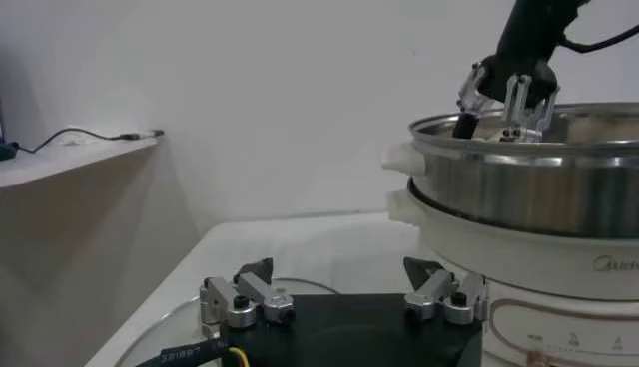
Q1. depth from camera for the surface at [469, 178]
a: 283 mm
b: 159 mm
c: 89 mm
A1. a

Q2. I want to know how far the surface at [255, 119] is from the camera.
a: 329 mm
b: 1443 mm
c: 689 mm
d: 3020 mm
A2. c

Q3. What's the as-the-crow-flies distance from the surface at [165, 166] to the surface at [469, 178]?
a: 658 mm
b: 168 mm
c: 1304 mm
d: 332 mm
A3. a

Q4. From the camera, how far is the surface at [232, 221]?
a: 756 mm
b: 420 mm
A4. a

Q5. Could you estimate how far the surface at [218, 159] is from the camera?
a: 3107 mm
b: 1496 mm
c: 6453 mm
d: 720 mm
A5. d

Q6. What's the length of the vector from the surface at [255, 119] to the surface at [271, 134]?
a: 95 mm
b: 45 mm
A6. b

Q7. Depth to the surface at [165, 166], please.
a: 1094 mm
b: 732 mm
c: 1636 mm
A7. b

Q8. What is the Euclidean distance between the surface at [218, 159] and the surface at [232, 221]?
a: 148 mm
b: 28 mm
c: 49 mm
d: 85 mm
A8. a

